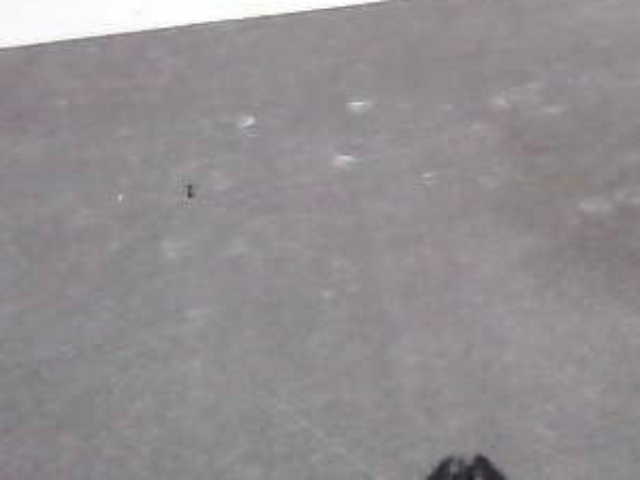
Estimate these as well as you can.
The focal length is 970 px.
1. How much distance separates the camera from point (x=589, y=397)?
0.312 meters.
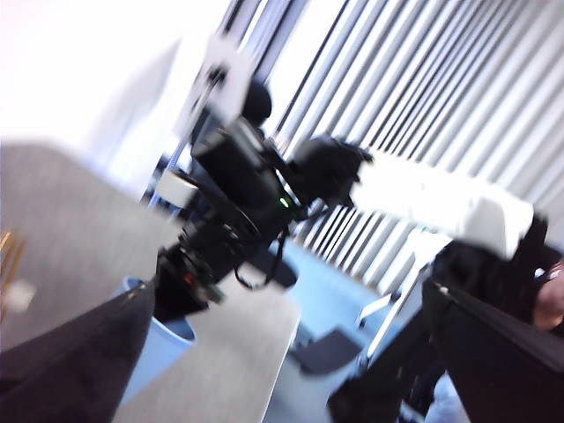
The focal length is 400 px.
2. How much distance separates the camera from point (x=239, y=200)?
0.374 meters.
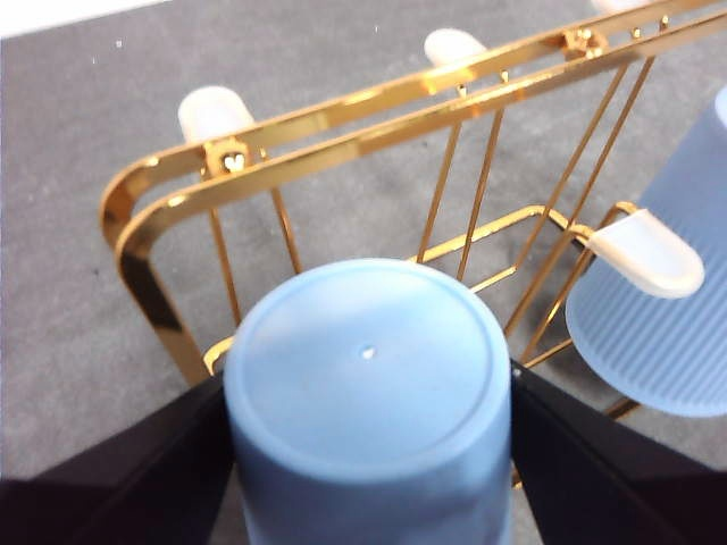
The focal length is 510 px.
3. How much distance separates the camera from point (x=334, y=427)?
0.091 meters.
